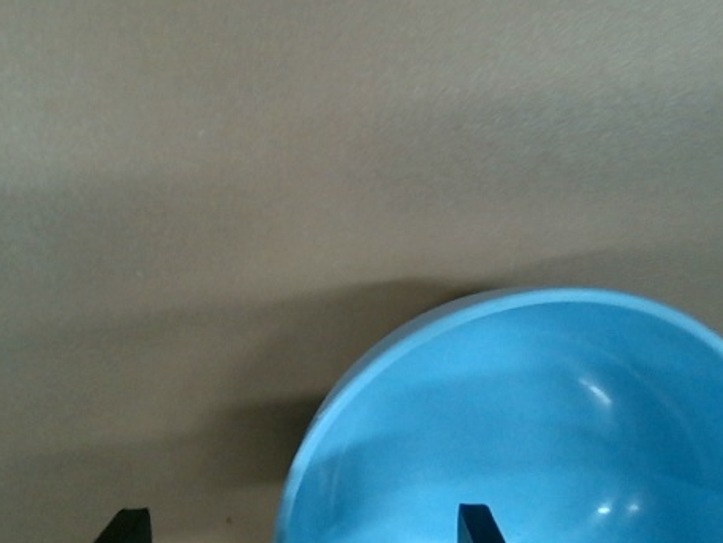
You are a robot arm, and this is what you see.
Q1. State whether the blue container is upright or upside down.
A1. upright

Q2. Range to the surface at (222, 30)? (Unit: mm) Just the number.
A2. 170

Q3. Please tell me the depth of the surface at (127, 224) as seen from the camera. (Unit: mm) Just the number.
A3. 177

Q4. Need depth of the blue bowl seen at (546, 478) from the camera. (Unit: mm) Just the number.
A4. 192

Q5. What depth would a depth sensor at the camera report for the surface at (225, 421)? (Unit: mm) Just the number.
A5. 192

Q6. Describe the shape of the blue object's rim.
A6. The rim is round, with part of it cut off by the photo's edges.

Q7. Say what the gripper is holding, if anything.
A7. The gripper doesn't appear to be holding anything, as its two dark fingertips are apart with nothing clamped between them.

